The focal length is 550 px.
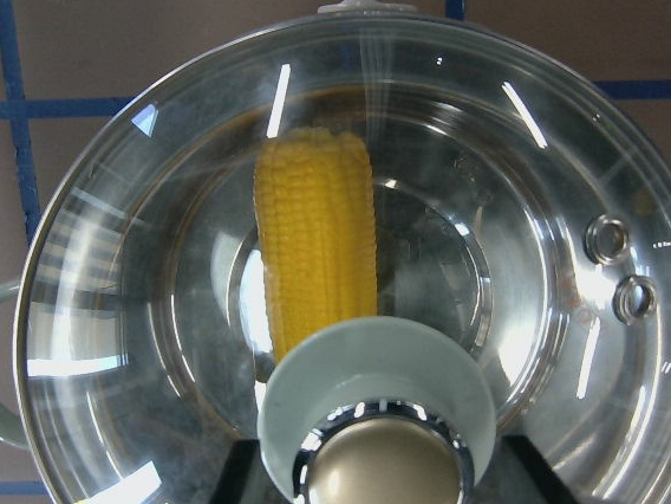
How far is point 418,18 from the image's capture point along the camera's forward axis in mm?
168

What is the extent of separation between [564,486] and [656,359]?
10.2 centimetres

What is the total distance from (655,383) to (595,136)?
9.4cm

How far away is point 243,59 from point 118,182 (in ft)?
0.191

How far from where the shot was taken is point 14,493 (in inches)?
14.09

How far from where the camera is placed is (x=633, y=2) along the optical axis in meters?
0.284

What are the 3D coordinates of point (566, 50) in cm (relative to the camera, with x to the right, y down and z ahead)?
(12.3, -10.8, 29.0)

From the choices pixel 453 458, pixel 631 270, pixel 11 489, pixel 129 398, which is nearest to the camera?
pixel 453 458

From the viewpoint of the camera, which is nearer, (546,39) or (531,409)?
(531,409)

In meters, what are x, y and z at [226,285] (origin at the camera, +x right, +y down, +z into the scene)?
(-0.051, 0.016, 0.257)

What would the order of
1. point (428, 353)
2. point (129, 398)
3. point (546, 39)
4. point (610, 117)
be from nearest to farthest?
point (428, 353) → point (610, 117) → point (129, 398) → point (546, 39)

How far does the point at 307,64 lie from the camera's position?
0.578 feet

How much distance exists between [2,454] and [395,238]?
0.951 feet

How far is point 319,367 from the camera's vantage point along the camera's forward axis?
153 millimetres

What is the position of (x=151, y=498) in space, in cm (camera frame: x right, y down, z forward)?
(-7.3, 9.8, 21.6)

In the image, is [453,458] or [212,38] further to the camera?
[212,38]

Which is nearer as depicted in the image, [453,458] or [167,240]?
[453,458]

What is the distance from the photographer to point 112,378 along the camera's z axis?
216 millimetres

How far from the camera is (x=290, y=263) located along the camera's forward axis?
0.731ft

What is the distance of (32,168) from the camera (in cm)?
30.9

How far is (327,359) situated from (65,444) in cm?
11.4

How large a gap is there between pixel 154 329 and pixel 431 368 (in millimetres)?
136

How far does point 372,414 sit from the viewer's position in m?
0.134
